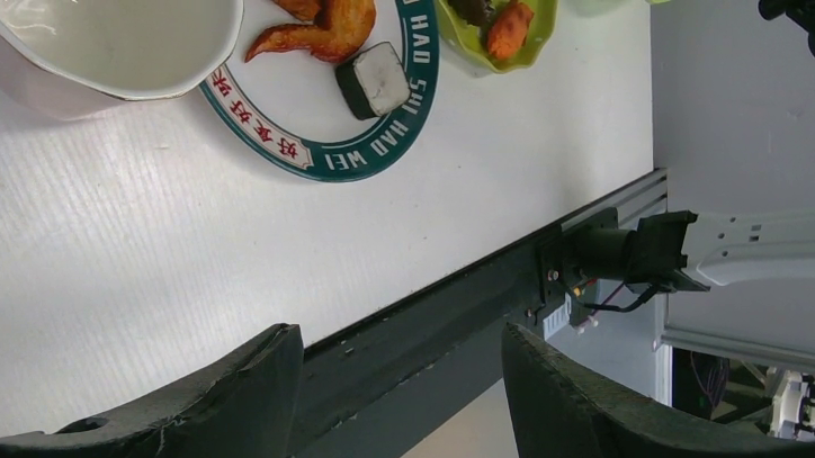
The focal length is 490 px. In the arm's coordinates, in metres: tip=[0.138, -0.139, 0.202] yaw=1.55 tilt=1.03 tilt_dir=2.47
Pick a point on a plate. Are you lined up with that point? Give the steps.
Plate: at (274, 95)
Where the gripper would land if lowered straight down: (175, 277)
Error right in the image ≈ 0.064 m
Error up in the image ≈ 0.111 m
Image right, in the arm's axes = (cos(yaw), sin(yaw)) = (cos(1.55), sin(1.55)) = (0.021, 1.000)
Image up, in the arm's axes = (-sin(yaw), cos(yaw)) = (-1.000, 0.021)
Move = error right × image right + error up × image up = 0.064 × (0.021, 1.000) + 0.111 × (-1.000, 0.021) = (-0.110, 0.066) m
Goal = tip + move = (0.138, -0.139) + (-0.110, 0.066) = (0.028, -0.073) m
Distance to move = √((-0.110)² + 0.066²) = 0.128 m
Lined up (within 0.02 m)? 0.128 ≥ 0.02, so no
